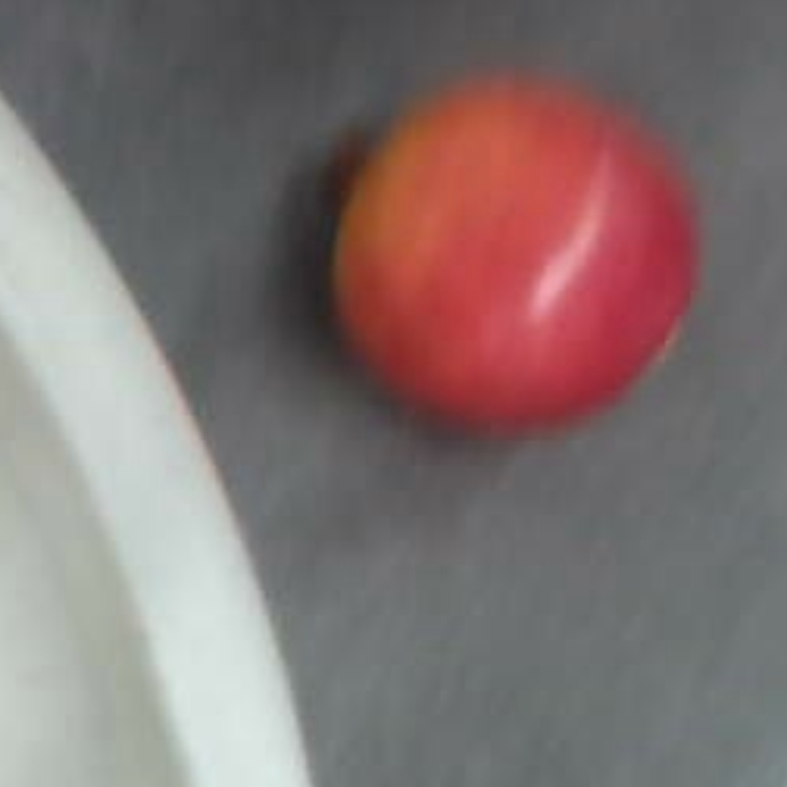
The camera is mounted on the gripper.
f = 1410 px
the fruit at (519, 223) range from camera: 29.6 centimetres.
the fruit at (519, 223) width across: 7.8 centimetres.
